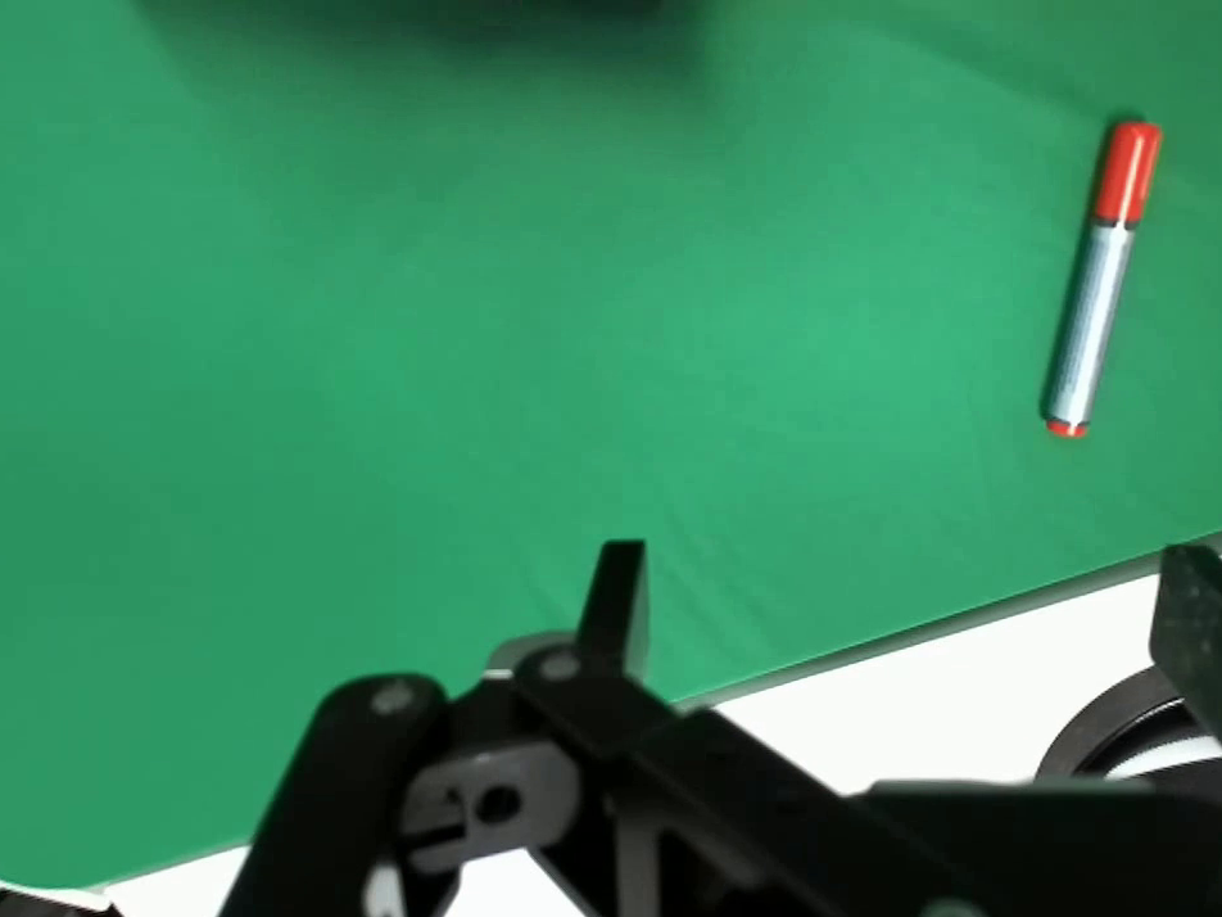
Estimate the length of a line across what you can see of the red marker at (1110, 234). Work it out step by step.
True size ≈ 13.2 cm
Edge pixels: (1061, 436), (1138, 120)
Size in the image = √((1138 - 1061)² + (436 - 120)²) = 325 px
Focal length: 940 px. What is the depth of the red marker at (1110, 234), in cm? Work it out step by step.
Depth = focal length × true size / size in the image = 940 × 13.2 / 325 = 38.2 cm
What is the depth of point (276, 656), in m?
0.46
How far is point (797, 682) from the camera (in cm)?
48.4
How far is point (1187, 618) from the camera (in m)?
0.15
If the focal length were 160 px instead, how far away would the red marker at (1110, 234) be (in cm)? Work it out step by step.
Depth = focal length × true size / size in the image = 160 × 13.2 / 325 = 6.5 cm
